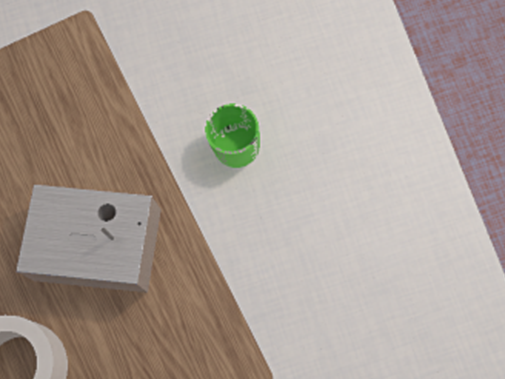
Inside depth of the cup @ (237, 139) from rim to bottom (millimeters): 46
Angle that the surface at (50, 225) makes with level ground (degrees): 0
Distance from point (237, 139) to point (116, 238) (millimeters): 194
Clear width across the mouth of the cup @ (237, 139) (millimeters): 57
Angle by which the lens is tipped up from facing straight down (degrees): 19
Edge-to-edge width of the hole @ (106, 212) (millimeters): 21
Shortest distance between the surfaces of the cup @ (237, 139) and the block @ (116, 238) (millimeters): 90
